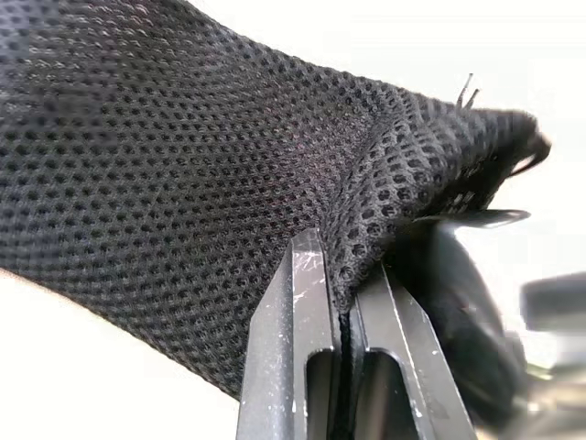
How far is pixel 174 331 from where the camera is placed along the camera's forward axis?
3.56 inches

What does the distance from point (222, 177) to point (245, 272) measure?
2.9 cm

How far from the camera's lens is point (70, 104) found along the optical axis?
9.9 centimetres

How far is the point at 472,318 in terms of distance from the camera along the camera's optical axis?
0.06 metres

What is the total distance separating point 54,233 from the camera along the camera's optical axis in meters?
0.09

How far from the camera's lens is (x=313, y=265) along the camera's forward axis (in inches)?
2.69

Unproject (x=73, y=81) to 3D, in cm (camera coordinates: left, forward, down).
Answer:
(6.2, 10.1, -4.0)

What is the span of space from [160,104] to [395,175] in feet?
0.25

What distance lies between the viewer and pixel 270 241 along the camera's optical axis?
102 mm

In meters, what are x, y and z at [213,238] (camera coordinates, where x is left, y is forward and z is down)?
(0.022, 0.099, 0.005)

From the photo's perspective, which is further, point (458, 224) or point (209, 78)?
point (209, 78)

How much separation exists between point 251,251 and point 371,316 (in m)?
0.05

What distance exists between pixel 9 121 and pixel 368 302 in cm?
10.2

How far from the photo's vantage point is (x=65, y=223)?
0.09 meters

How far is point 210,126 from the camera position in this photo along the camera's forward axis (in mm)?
110

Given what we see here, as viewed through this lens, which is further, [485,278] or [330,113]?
[330,113]

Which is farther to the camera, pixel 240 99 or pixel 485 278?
pixel 240 99

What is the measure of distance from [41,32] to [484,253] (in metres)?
0.13

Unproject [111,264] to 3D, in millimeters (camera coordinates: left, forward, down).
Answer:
(47, 92, 11)

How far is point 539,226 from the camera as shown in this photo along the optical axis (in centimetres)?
6.9

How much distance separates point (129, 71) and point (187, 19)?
28mm
